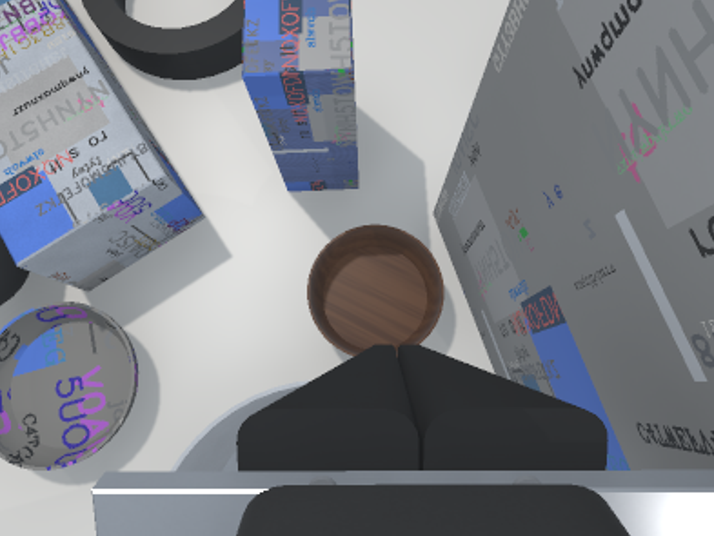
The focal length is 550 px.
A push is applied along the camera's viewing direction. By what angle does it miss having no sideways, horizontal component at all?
13°

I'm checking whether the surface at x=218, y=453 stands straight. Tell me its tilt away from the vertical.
12°

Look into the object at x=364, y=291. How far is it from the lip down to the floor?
18 millimeters

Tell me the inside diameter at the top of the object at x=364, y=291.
58 millimeters

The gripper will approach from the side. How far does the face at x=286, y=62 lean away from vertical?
88°

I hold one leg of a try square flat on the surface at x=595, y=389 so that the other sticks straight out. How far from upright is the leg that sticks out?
90°

